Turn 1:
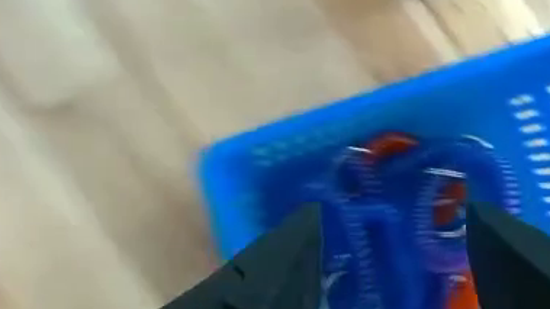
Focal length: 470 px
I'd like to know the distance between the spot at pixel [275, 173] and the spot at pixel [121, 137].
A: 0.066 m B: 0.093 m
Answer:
A: 0.066 m
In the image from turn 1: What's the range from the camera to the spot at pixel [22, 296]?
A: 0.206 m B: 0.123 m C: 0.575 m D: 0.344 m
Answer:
A: 0.206 m
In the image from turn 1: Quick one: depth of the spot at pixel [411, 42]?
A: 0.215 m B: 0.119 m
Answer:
A: 0.215 m
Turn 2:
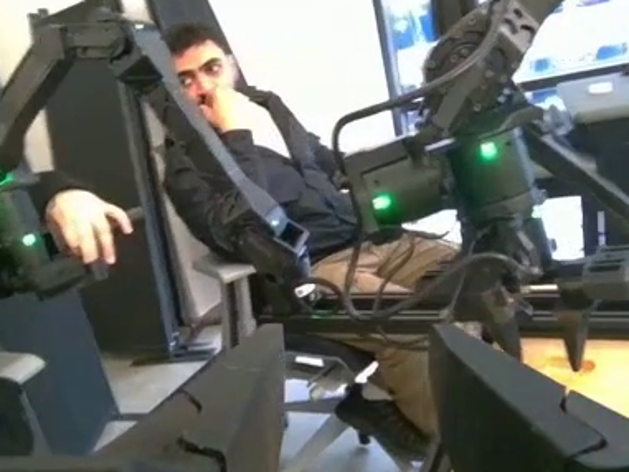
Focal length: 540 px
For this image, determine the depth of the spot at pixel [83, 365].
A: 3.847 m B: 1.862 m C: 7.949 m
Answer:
B: 1.862 m
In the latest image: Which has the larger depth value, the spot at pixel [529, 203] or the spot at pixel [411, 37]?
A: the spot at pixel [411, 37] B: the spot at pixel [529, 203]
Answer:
A: the spot at pixel [411, 37]
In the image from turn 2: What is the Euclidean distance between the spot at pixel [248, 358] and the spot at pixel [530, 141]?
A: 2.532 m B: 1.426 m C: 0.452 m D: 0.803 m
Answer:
C: 0.452 m
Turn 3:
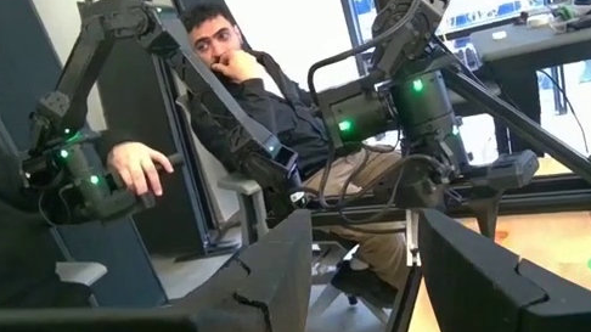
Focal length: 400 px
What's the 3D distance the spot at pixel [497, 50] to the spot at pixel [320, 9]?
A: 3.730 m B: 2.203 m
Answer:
B: 2.203 m
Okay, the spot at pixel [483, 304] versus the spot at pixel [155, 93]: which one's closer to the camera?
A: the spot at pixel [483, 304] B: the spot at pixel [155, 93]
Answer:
A: the spot at pixel [483, 304]
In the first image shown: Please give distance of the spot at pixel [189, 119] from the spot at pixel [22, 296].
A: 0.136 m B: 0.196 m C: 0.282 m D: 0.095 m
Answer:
D: 0.095 m
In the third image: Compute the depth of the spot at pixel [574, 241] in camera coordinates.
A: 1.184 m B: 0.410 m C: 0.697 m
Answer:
B: 0.410 m
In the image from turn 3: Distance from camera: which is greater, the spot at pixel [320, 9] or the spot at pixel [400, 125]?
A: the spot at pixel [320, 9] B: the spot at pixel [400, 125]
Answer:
A: the spot at pixel [320, 9]
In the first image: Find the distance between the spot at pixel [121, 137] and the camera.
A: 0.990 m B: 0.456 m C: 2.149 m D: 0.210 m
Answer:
D: 0.210 m
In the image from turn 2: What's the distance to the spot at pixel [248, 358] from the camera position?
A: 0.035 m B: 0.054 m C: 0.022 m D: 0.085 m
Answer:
D: 0.085 m
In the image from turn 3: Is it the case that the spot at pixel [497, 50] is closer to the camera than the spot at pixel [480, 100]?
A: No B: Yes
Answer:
A: No
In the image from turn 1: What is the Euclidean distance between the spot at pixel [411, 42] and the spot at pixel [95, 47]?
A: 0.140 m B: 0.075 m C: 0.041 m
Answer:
A: 0.140 m
